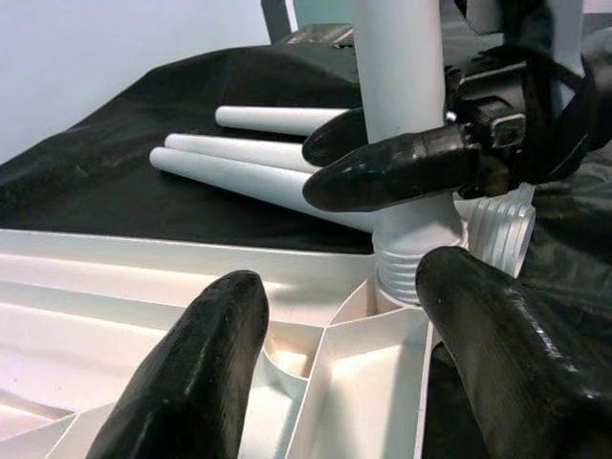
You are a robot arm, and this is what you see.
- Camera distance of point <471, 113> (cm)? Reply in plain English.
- Point <471, 113> sits 15.5 centimetres from the camera.
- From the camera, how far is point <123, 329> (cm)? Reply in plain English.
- Point <123, 329> sits 25.4 centimetres from the camera.
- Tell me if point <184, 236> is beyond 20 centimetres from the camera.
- yes
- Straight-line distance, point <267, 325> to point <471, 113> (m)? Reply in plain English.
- Between point <267, 325> and point <471, 113>, the distance is 0.117 metres.
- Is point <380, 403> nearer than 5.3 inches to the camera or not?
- no
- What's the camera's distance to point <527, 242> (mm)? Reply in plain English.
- In camera coordinates, point <527, 242> has a depth of 234 millimetres.
